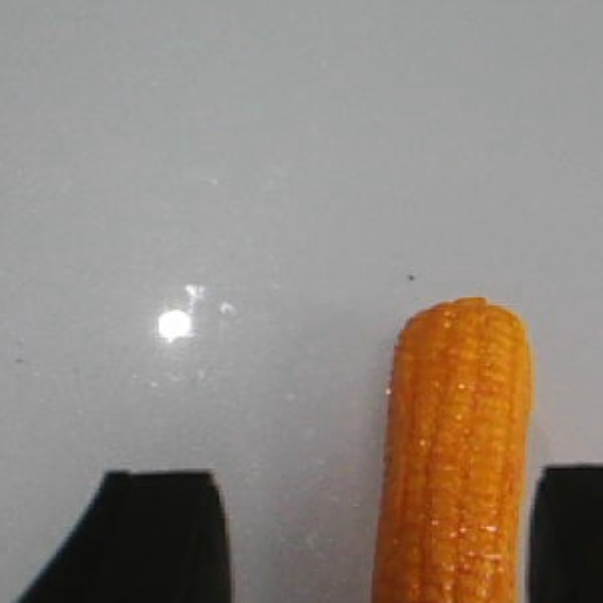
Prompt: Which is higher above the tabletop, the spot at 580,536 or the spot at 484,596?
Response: It's the spot at 580,536.

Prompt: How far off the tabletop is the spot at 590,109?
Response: Its height is 0.0 cm.

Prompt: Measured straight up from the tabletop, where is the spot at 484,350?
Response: It's 4.4 cm up.

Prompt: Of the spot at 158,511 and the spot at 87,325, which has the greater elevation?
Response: The spot at 158,511 is higher.

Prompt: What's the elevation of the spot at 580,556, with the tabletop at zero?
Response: Its height is 21.2 cm.

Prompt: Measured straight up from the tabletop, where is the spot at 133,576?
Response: It's 21.5 cm up.

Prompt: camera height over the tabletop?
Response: The camera is at 30.3 cm.

